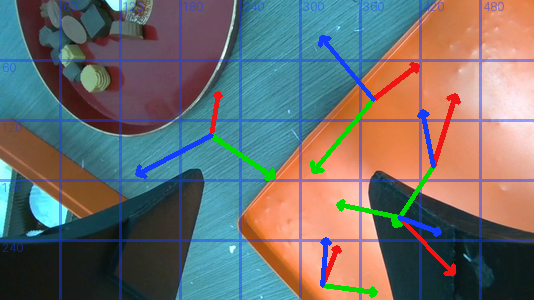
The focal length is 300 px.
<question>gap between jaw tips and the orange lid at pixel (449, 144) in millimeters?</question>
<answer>168 millimetres</answer>
